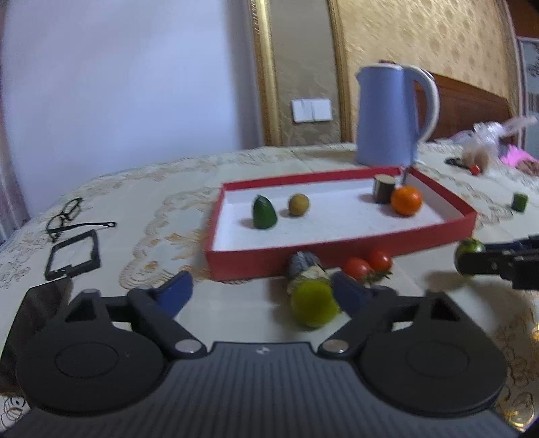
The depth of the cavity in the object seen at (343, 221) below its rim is 3.3 centimeters.
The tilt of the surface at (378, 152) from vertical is 3°.
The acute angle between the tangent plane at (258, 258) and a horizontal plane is 88°.
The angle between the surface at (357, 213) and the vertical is 88°.
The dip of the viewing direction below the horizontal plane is 27°.
